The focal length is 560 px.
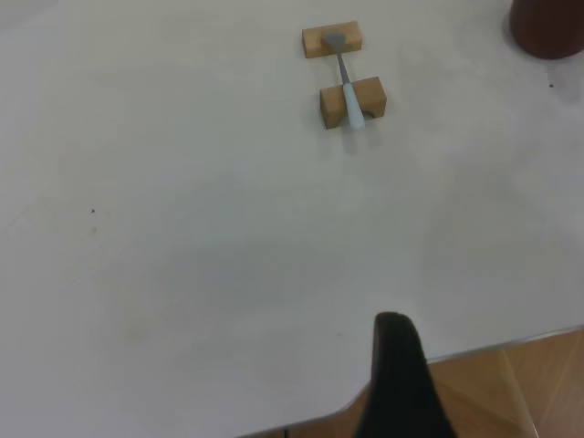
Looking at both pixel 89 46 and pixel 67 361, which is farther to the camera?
pixel 89 46

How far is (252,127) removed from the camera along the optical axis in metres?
0.571

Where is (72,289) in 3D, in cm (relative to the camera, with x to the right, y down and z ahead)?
(-20.0, 5.7, 50.0)

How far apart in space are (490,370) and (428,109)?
0.902 meters

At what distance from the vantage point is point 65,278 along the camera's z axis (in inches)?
19.87

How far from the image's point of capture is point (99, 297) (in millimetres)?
496

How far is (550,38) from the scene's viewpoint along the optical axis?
1.830 feet

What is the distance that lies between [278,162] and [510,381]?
0.973 metres

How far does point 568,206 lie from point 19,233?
0.506m

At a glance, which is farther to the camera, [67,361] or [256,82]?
[256,82]

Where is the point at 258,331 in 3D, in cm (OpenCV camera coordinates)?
(-3.3, 9.0, 47.5)

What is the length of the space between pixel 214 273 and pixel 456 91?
1.013ft

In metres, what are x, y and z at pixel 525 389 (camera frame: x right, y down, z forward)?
(0.508, 0.367, 1.265)

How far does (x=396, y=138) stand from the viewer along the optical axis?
1.827 ft

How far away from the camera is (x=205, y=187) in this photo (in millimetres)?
541

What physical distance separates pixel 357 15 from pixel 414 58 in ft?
0.289

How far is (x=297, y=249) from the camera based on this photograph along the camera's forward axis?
50.8 cm

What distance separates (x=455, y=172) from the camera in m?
0.535

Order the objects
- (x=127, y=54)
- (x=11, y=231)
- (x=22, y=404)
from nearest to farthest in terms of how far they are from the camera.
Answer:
1. (x=22, y=404)
2. (x=11, y=231)
3. (x=127, y=54)

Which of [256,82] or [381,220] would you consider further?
[256,82]

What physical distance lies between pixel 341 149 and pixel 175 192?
0.551 ft

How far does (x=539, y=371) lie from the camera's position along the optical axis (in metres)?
1.281

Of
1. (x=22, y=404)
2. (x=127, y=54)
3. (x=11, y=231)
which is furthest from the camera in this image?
(x=127, y=54)
